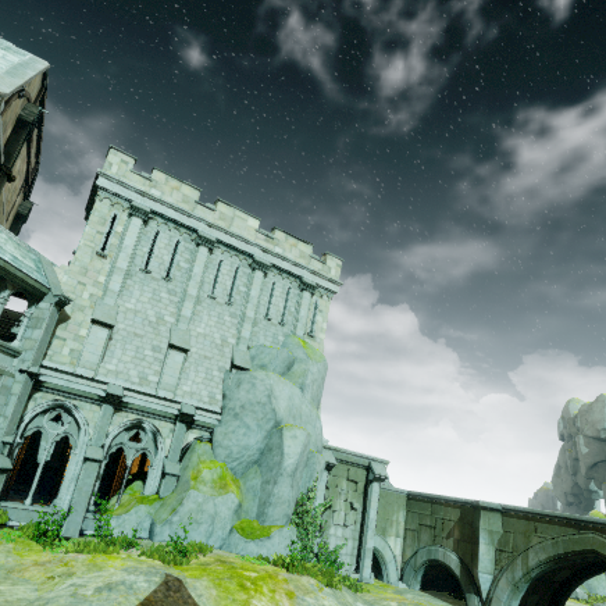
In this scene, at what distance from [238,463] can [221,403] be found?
9.50 feet

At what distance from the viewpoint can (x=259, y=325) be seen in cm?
2303

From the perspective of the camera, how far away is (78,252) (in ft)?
62.3

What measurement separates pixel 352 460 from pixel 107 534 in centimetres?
1267

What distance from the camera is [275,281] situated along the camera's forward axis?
24.3 metres

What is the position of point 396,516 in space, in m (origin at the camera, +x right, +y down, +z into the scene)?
(5.14, 11.97, 24.53)

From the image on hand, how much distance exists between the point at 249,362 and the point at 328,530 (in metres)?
9.29

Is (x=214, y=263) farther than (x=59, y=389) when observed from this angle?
Yes

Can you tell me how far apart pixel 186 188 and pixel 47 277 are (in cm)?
824

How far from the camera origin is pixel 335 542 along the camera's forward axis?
853 inches

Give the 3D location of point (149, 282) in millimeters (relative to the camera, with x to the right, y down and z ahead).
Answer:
(-7228, -893, 20380)

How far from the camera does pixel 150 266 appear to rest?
812 inches

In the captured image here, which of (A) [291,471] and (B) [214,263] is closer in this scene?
(A) [291,471]

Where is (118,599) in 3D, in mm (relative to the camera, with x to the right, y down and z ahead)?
(-4579, 7347, 10295)

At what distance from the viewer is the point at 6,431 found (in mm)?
15055

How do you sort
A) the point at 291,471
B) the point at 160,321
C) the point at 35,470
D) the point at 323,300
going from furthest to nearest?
the point at 35,470 > the point at 323,300 > the point at 160,321 > the point at 291,471

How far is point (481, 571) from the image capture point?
19847 millimetres

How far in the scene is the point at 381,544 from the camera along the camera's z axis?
23318 mm

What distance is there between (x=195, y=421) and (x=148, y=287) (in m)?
6.56

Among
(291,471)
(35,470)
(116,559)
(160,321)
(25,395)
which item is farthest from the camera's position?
(35,470)

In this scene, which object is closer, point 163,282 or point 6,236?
point 6,236

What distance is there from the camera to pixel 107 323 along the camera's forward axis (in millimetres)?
17997

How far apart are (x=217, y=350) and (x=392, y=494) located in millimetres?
12944
